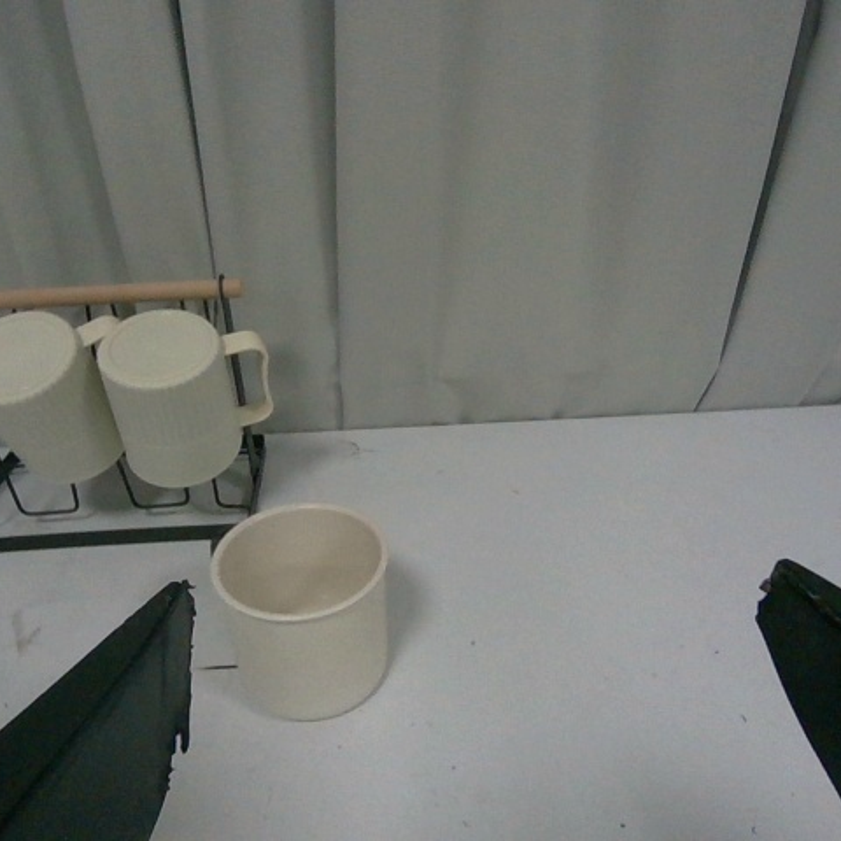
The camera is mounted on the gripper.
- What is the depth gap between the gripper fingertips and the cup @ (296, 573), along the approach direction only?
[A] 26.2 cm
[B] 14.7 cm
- [A]
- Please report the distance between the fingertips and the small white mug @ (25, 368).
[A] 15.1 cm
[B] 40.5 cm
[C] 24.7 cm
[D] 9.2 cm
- [B]
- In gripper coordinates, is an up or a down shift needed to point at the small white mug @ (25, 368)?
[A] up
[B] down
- [B]
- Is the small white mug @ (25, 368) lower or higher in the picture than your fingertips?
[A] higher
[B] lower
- [A]
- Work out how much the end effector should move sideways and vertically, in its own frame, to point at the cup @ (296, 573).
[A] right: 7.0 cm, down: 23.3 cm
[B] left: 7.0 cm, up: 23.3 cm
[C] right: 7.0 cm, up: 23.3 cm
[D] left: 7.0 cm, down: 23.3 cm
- [D]
